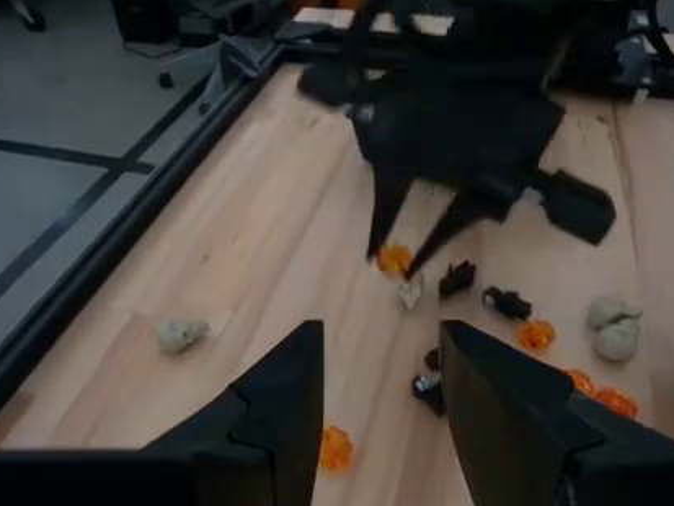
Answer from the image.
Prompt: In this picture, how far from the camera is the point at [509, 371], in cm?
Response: That's 8 centimetres.

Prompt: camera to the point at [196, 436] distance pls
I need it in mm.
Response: Roughly 61 millimetres.

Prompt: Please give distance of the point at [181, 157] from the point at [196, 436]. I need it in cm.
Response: About 47 centimetres, straight-line.

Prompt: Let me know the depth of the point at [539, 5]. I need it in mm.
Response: Estimated at 211 millimetres.

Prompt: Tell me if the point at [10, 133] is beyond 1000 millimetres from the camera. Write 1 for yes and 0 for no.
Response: 1

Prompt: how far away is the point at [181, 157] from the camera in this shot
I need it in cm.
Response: 50 centimetres.

